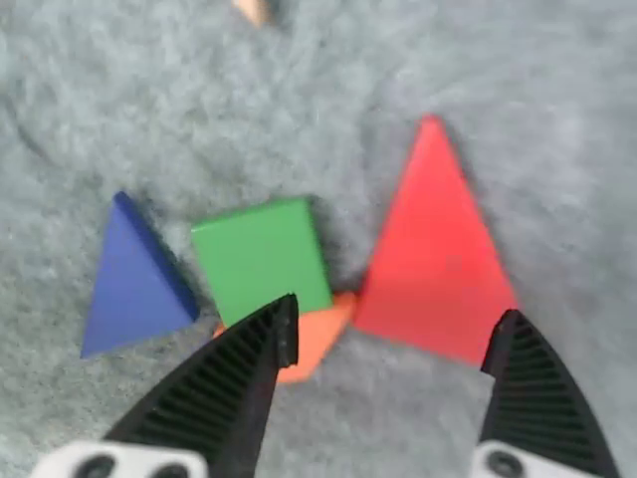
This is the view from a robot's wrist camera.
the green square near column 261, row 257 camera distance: 140 millimeters.
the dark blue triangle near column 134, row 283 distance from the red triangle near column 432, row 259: 97 millimeters.
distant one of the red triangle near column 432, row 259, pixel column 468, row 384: Pixel column 468, row 384.
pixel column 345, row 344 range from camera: 166 millimeters.
